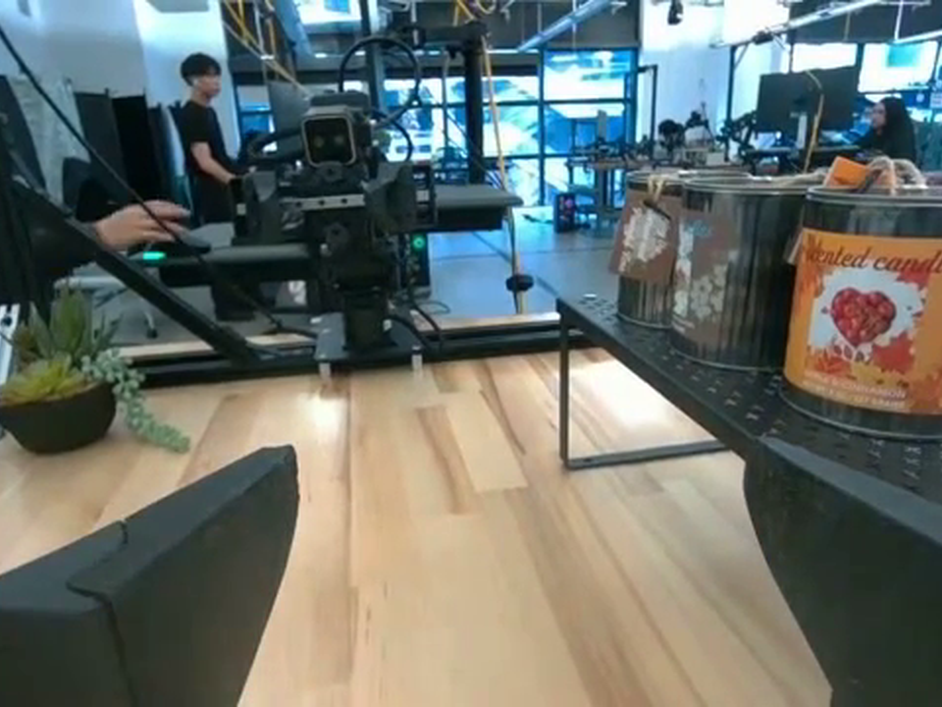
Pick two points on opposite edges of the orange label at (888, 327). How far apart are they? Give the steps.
Actual size: about 6.4 cm
Endpoints: (879, 408), (899, 239)
Size in pixels = sqrt((899 - 879)^2 + (408 - 239)^2) = 170 px
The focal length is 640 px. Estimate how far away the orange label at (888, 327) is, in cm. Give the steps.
Depth = focal length * actual size / size in pixels = 640 * 6.4 / 170 = 24.1 cm
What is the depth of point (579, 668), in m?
0.317
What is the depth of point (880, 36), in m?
4.363
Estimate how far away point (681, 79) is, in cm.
457.5
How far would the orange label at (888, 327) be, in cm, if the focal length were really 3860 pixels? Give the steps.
Depth = focal length * actual size / size in pixels = 3860 * 6.4 / 170 = 145.3 cm
